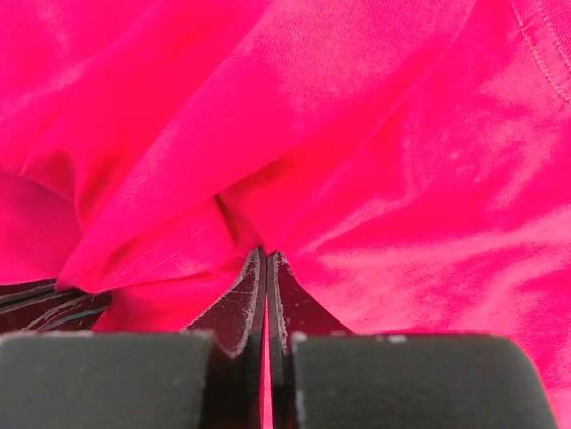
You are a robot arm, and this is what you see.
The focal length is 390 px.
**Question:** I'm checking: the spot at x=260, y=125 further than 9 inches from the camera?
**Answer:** No

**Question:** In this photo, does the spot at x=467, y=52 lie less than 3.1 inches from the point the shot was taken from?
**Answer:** No

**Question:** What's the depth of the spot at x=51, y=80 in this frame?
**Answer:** Around 6.1 inches

